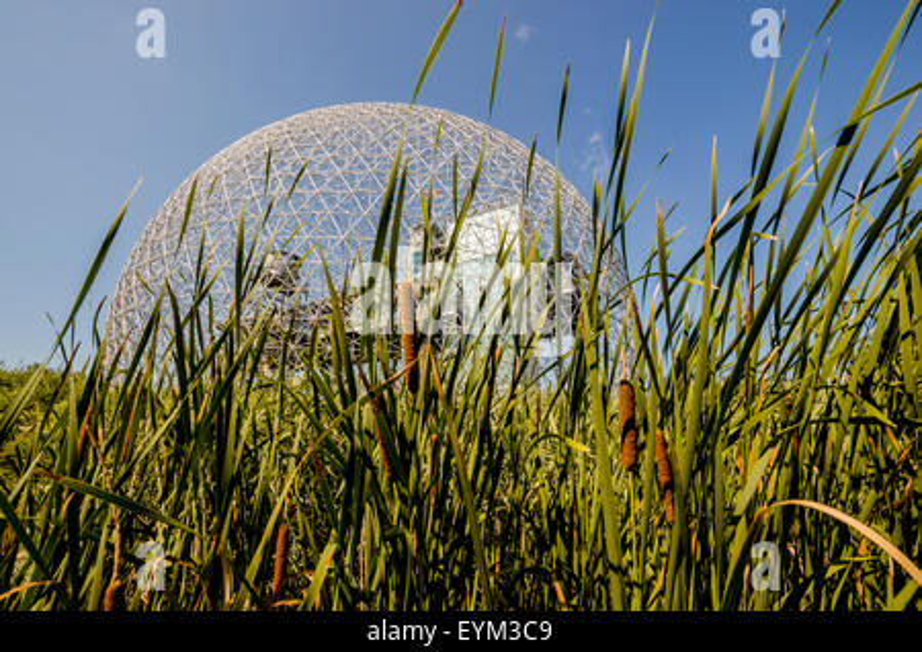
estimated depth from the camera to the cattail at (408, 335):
35.8 in
